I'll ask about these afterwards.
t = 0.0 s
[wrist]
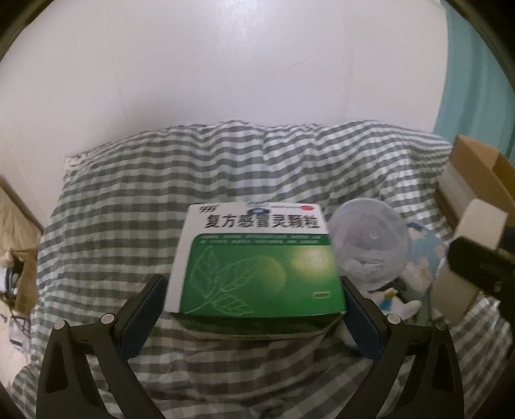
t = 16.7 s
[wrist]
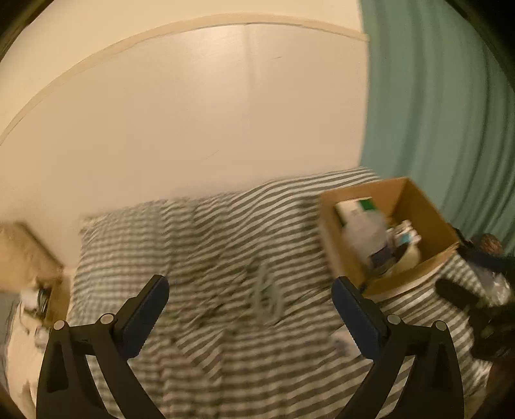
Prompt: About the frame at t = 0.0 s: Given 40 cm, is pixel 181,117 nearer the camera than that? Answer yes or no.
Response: yes

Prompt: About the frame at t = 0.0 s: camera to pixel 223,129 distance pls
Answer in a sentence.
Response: Judging by eye, pixel 223,129 is 25.3 cm from the camera.

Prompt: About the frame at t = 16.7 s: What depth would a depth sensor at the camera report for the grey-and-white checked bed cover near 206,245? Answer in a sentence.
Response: The z-distance from the camera to the grey-and-white checked bed cover near 206,245 is 41.6 cm.

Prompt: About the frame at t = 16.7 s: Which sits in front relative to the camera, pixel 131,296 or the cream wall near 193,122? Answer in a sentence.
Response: Between pixel 131,296 and the cream wall near 193,122, the lens is nearest to pixel 131,296.

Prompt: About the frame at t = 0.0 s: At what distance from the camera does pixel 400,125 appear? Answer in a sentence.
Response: The depth at pixel 400,125 is 31.9 cm.

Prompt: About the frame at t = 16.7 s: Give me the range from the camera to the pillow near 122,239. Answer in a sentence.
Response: The estimated depth of the pillow near 122,239 from the camera is 38.2 cm.

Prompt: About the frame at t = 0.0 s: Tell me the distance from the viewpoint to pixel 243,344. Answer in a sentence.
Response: Relative to the camera, pixel 243,344 sits at a depth of 13.1 cm.

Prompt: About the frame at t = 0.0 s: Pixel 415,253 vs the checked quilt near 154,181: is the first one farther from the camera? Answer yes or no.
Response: no

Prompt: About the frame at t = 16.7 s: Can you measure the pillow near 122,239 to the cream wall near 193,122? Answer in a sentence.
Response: Measured point to point, the pillow near 122,239 and the cream wall near 193,122 are 30.6 cm apart.

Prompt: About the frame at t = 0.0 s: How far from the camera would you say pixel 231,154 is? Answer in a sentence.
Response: Pixel 231,154 is at a depth of 23.8 cm.

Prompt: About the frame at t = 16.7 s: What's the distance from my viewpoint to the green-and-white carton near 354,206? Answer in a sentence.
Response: The distance between the lens and the green-and-white carton near 354,206 is 32.7 cm.

